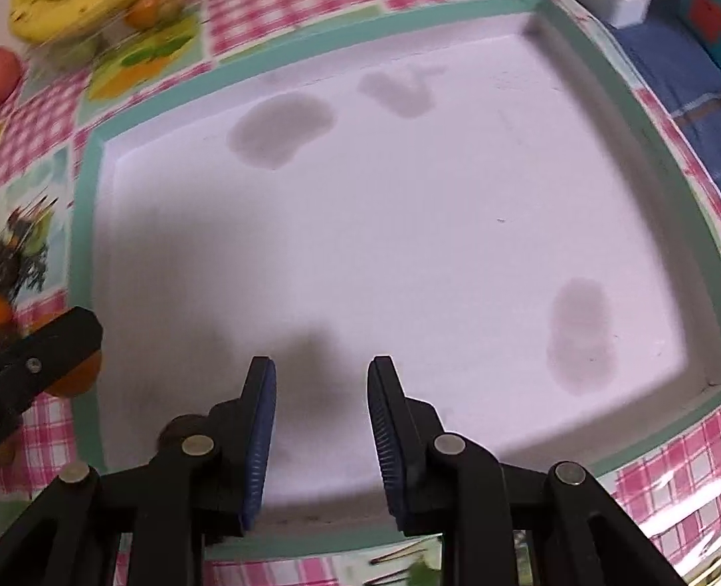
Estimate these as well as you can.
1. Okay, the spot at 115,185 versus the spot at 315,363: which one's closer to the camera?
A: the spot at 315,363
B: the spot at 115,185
A
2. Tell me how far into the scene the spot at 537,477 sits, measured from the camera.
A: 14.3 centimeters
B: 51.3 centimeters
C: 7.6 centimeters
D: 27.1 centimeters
C
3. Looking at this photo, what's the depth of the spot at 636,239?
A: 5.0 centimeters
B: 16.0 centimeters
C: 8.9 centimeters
B
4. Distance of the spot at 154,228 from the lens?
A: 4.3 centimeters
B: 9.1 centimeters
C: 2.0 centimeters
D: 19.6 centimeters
D
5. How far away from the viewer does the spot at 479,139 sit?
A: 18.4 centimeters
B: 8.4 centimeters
A
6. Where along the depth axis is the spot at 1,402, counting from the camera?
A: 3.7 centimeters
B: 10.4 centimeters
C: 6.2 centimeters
C
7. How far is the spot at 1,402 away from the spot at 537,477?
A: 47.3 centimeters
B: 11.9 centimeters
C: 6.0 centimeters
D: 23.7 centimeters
B
